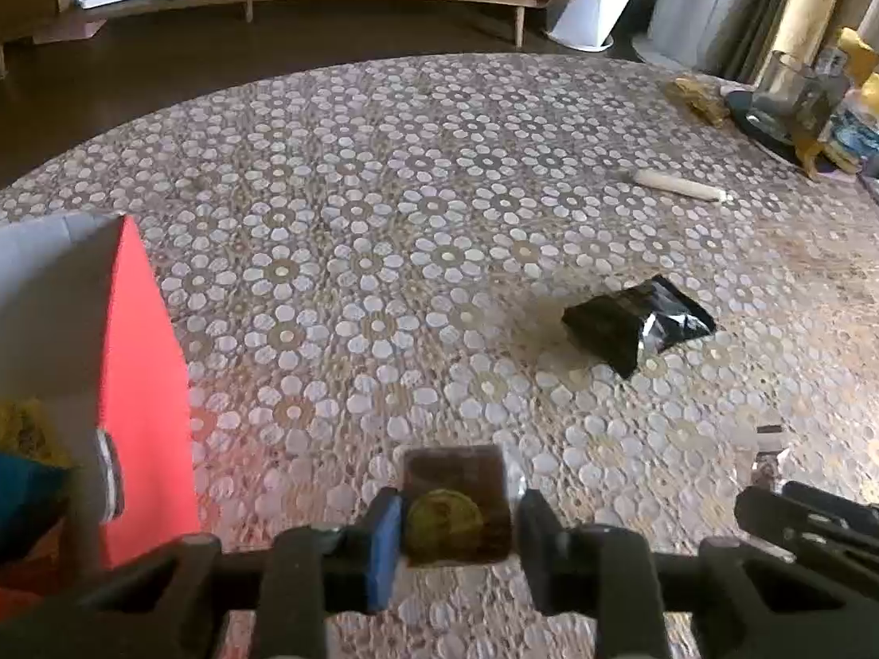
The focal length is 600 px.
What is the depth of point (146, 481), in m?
0.172
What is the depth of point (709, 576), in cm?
8.3
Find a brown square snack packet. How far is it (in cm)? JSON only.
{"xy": [455, 498], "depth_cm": 13.0}
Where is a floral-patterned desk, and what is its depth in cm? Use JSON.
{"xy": [398, 203], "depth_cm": 37.3}
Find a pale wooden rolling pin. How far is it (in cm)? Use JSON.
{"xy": [681, 187], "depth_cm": 42.2}
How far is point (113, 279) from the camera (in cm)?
17.2
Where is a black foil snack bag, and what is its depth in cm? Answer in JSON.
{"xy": [637, 322], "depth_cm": 30.3}
